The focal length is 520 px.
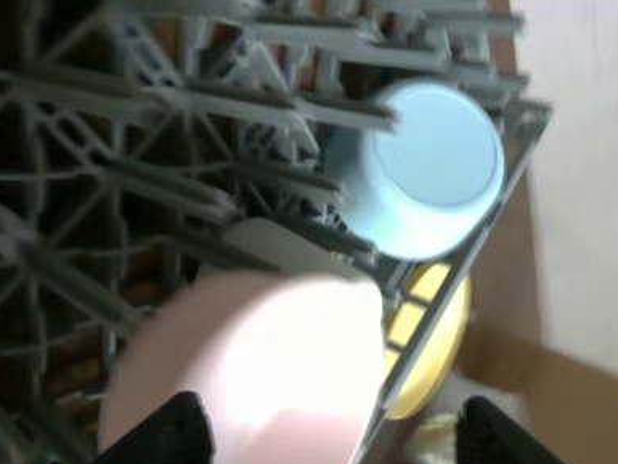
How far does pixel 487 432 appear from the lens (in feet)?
0.26

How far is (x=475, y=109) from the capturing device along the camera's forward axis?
1.091 ft

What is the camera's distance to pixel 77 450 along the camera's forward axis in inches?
9.82

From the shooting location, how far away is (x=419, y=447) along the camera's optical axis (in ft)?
2.23

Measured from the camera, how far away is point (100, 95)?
18.8cm

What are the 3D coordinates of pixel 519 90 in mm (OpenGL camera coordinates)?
(172, 116, -418)

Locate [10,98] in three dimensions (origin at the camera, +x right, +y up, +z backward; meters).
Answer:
(-0.113, 0.051, -0.202)

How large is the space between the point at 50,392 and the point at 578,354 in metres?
1.17

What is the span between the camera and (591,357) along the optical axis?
1.12 meters

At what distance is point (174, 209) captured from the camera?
0.27m

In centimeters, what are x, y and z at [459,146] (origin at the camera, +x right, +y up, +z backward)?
(9.4, 5.3, -32.2)

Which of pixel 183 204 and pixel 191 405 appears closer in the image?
pixel 191 405

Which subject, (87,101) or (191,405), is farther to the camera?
(87,101)

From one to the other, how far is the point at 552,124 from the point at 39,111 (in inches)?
24.71

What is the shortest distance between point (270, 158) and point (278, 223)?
0.132ft

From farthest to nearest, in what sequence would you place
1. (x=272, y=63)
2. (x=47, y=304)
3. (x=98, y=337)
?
(x=272, y=63)
(x=98, y=337)
(x=47, y=304)

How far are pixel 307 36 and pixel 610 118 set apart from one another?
50.4 centimetres

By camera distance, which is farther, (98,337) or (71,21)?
(98,337)

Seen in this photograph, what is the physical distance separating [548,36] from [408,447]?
519 millimetres

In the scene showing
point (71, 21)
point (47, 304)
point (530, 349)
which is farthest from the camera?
point (530, 349)

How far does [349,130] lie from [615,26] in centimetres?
37.9

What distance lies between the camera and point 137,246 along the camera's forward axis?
0.833 feet

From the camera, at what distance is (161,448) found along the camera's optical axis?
0.07m
